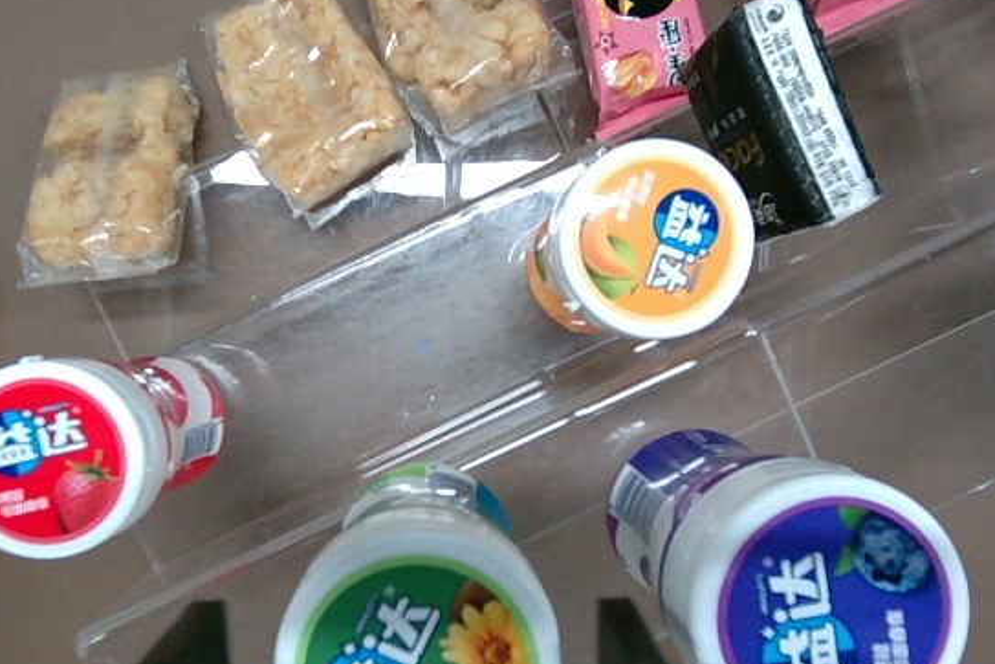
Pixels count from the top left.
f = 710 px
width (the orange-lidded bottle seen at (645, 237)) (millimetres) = 56
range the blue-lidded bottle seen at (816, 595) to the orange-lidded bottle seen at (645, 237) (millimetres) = 100
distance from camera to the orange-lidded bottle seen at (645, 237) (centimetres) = 19.1
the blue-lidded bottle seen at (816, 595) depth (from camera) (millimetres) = 132
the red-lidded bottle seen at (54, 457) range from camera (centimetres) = 18.9
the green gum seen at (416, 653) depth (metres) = 0.132
